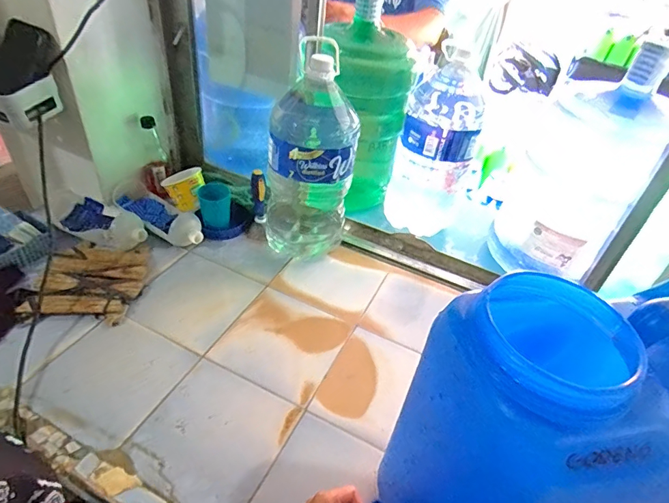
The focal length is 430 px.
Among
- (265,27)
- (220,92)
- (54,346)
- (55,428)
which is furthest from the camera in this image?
(220,92)

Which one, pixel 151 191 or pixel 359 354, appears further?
pixel 151 191

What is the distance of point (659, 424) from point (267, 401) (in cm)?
52.5

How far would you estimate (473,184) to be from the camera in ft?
3.168

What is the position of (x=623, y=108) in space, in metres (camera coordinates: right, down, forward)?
(0.504, -0.250, 0.753)

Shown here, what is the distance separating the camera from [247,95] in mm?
1001

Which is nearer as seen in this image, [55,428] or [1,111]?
[55,428]

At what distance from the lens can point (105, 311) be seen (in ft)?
2.542

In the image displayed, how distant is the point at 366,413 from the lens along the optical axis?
2.268 ft

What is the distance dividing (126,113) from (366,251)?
1.971 feet

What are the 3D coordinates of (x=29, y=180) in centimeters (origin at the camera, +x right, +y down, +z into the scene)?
(-71.4, -16.6, 101.1)

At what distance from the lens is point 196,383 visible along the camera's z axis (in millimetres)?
700

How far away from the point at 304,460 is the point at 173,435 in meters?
0.195

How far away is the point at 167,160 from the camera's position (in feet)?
3.317

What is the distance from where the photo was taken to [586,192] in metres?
0.808

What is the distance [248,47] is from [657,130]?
790 mm

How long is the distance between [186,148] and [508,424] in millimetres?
919

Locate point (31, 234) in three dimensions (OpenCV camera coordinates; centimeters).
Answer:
(-58.8, -3.2, 83.6)

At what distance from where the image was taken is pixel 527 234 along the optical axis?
880mm

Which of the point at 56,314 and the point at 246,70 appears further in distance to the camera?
the point at 246,70

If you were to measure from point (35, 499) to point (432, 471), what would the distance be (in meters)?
0.342

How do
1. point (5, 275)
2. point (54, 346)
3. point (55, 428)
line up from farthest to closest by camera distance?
point (5, 275)
point (54, 346)
point (55, 428)

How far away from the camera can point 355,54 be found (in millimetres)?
869
